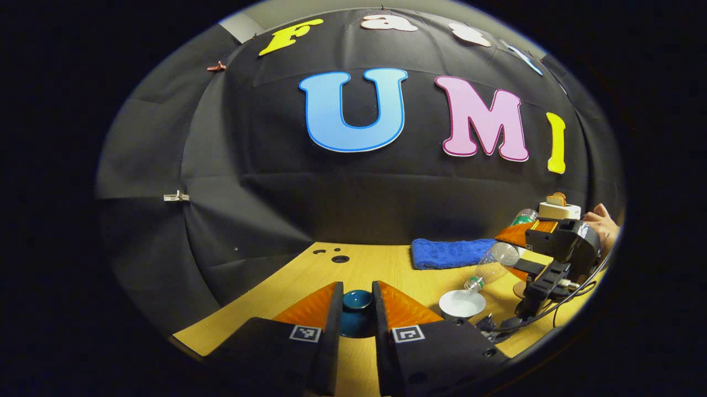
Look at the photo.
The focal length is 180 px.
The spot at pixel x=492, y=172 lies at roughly 0.41 m from the camera.
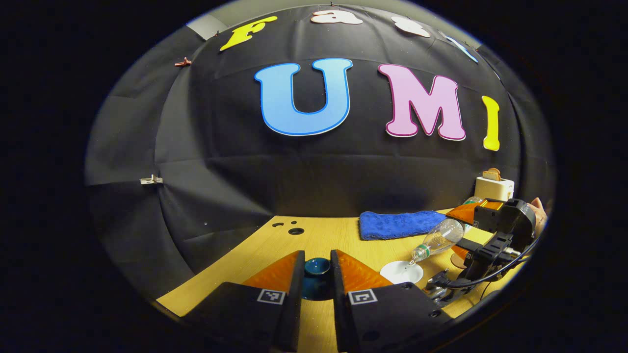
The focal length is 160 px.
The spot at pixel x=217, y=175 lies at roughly 0.56 m from the camera.
